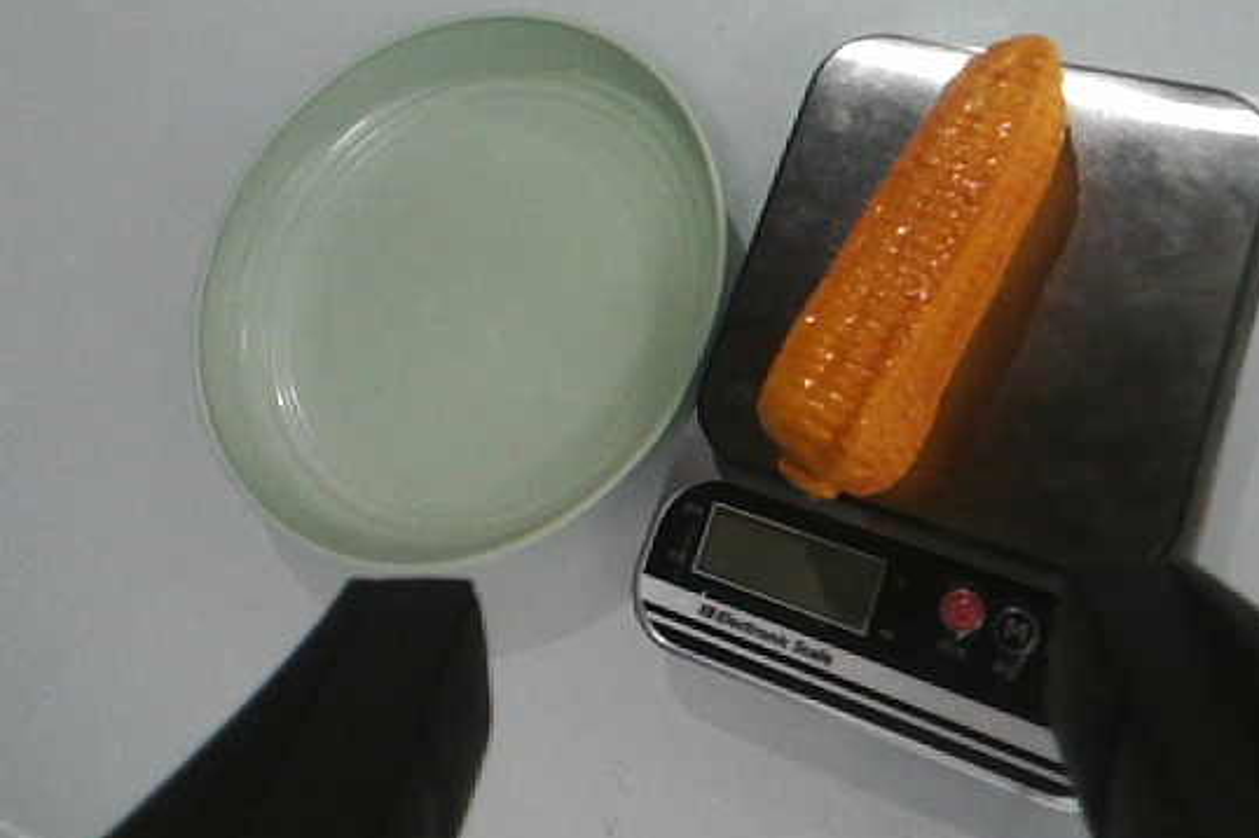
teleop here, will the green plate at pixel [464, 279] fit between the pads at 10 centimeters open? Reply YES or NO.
NO.
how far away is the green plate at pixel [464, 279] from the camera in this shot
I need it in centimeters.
It's roughly 41.3 centimeters from the lens.
